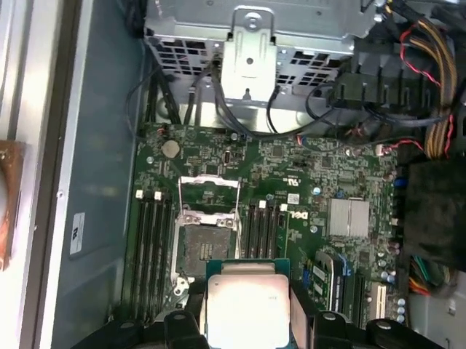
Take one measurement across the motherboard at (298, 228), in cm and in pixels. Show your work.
True span ≈ 30.1 cm
Edge pixels: (130, 221), (391, 232)
Span in the image = sqrt((391 - 130)^2 + (232 - 221)^2) = 261 px
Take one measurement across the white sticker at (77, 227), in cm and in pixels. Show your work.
True span ≈ 3.1 cm
Edge pixels: (75, 253), (79, 213)
Span in the image = sqrt((79 - 75)^2 + (253 - 213)^2) = 40 px
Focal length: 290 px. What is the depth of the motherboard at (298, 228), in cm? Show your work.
Depth = focal length * true span / span in the image = 290 * 30.1 / 261 = 33.4 cm
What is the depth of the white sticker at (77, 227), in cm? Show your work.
Depth = focal length * true span / span in the image = 290 * 3.1 / 40 = 22.5 cm
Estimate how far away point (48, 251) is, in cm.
17.9
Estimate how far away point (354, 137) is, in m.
0.333
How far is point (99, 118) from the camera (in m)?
0.235
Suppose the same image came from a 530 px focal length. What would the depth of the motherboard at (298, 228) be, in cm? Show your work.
Depth = focal length * true span / span in the image = 530 * 30.1 / 261 = 61.1 cm
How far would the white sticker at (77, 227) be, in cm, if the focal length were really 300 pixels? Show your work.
Depth = focal length * true span / span in the image = 300 * 3.1 / 40 = 23.2 cm
